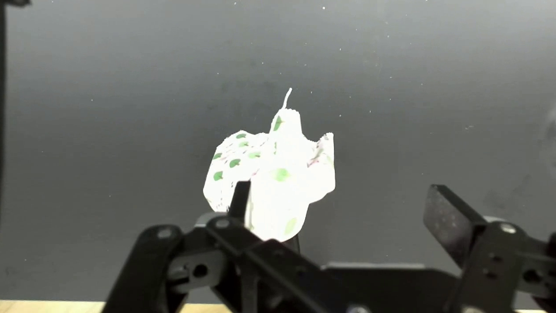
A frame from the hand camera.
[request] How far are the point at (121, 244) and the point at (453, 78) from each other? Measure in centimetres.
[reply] 58.0 centimetres
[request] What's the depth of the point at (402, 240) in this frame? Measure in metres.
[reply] 0.554 metres
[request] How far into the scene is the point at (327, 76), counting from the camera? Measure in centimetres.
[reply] 47.4 centimetres
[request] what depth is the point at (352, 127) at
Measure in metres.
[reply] 0.496 metres
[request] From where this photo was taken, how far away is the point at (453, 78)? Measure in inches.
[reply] 19.2 inches
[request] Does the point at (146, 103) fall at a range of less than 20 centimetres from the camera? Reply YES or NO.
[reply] NO
